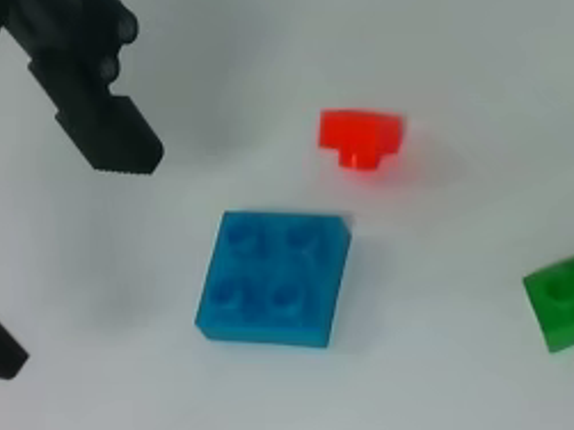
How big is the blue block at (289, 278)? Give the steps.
Real size: about 3.2 cm
Edge pixels: (209, 273), (339, 282)
Size in pixels = sqrt((339 - 209)^2 + (282 - 273)^2) = 130 px
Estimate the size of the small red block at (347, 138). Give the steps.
Real size: about 2.0 cm
Edge pixels: (318, 134), (400, 146)
Size in pixels = sqrt((400 - 318)^2 + (146 - 134)^2) = 83 px
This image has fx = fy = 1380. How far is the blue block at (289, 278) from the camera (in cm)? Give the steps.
Distance from the camera = focal length * real size / size in pixels = 1380 * 3.2 / 130 = 34.0 cm
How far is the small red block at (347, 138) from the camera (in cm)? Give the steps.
Distance from the camera = focal length * real size / size in pixels = 1380 * 2.0 / 83 = 33.3 cm
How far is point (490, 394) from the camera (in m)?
0.303
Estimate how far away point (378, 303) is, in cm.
32.4
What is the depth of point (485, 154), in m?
0.335
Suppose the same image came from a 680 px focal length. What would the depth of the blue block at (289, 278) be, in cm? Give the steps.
Distance from the camera = focal length * real size / size in pixels = 680 * 3.2 / 130 = 16.7 cm
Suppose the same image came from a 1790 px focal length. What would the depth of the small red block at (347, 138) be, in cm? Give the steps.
Distance from the camera = focal length * real size / size in pixels = 1790 * 2.0 / 83 = 43.1 cm
